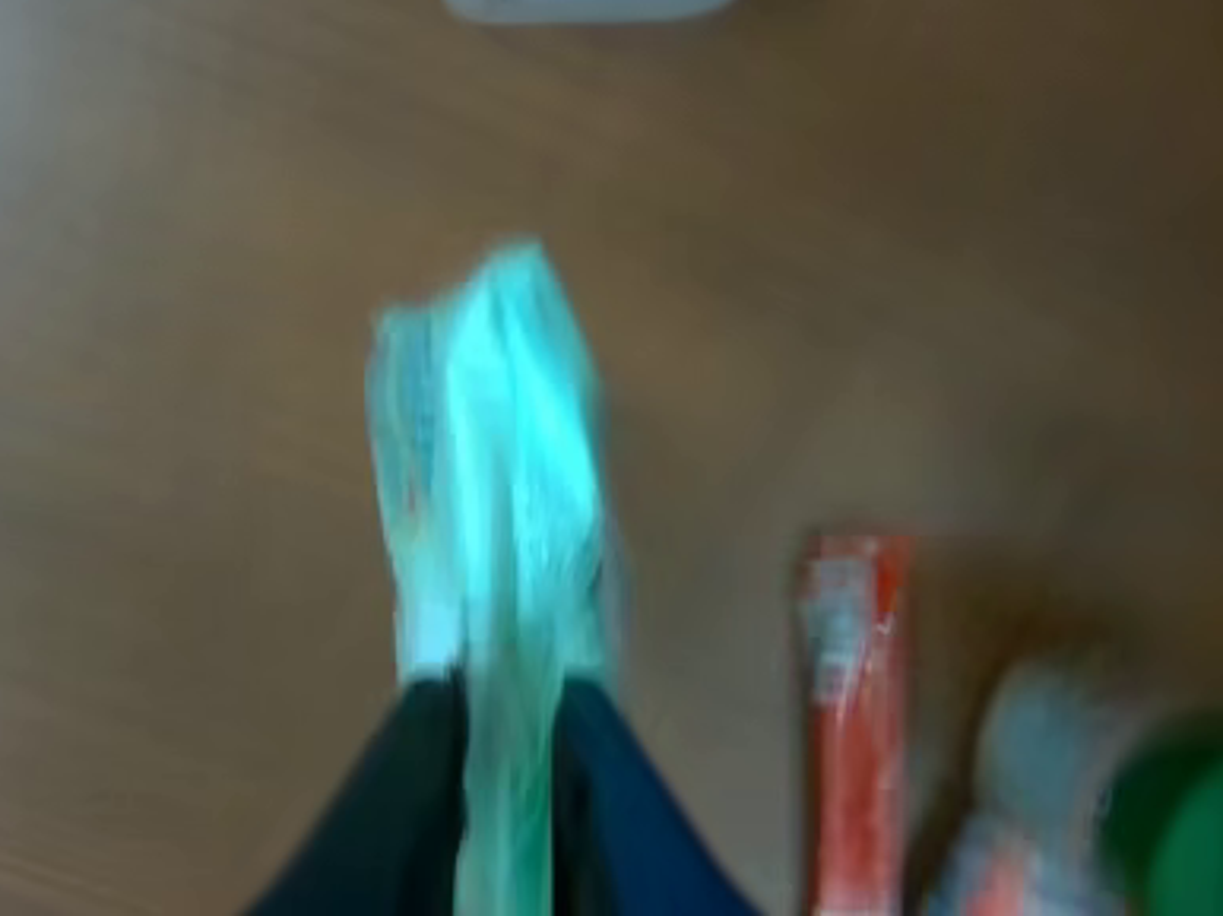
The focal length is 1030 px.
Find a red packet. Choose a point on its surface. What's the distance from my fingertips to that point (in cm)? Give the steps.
Where the fingertips would meet: pixel (504, 720), depth ≈ 9.5 cm
Red packet: pixel (850, 578), depth ≈ 33.0 cm
Ahead = object depth − fingertip depth = 33.0 − 9.5 = 23.5 cm
Right of the fingertips ≈ 11.1 cm
Down from the fingertips ≈ 4.1 cm
Straight-line distance = √(ahead² + right² + down²) = √(23.5² + 11.1² + 4.1²) = 26.3 cm
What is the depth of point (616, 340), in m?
0.321
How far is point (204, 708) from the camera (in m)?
0.315
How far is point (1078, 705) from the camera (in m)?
0.308
